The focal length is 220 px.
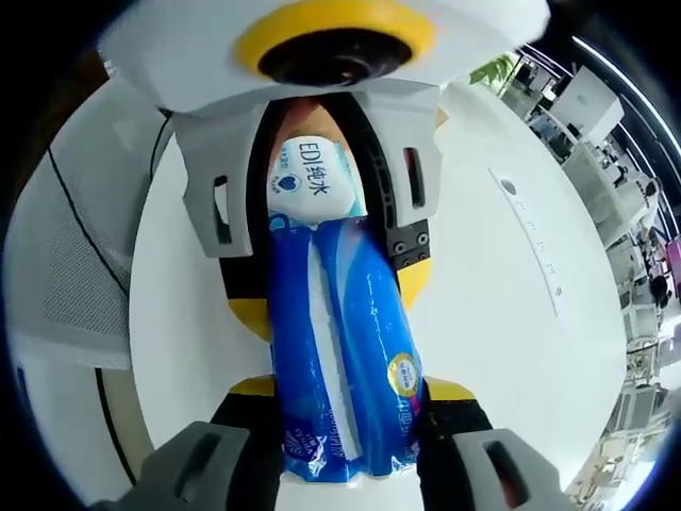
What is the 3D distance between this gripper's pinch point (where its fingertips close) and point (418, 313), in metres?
0.098

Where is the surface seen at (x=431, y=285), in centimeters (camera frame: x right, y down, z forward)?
(8.2, 1.1, 22.1)

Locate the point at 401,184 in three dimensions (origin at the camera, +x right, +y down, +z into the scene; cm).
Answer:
(2.0, -3.5, 8.1)

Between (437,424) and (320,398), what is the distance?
43 mm

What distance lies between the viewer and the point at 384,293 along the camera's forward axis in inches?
3.71

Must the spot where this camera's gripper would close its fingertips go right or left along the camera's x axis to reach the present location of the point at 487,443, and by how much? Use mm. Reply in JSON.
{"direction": "right", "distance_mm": 30}

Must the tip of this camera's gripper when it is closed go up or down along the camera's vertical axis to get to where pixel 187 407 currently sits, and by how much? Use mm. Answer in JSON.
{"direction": "down", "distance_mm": 67}

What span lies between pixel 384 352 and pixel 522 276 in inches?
11.41

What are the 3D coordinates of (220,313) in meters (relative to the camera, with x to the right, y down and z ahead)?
(-0.118, 0.035, 0.177)

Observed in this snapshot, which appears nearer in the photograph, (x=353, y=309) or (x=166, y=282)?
(x=353, y=309)

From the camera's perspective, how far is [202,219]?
2.80 inches

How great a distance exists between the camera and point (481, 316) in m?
0.219

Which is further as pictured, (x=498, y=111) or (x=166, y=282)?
(x=498, y=111)

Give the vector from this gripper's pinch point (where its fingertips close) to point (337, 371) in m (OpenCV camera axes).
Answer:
(-0.016, -0.020, -0.050)

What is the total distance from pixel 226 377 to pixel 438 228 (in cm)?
27.3

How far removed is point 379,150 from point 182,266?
0.716 feet

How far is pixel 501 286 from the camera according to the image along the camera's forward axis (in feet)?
0.782

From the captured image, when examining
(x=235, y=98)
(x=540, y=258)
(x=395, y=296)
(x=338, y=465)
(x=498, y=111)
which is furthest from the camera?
(x=498, y=111)

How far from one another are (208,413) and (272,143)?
212 mm

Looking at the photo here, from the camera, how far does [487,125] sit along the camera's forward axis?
16.81 inches

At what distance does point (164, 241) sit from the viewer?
0.188 metres

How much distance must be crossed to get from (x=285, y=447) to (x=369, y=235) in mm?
100

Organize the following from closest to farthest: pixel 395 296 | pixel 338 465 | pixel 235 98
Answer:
pixel 235 98 → pixel 338 465 → pixel 395 296

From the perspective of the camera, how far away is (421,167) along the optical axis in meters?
0.078

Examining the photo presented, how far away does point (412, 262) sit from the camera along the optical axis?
106mm

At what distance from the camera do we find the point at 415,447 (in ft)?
0.224

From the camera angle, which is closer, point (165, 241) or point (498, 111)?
point (165, 241)
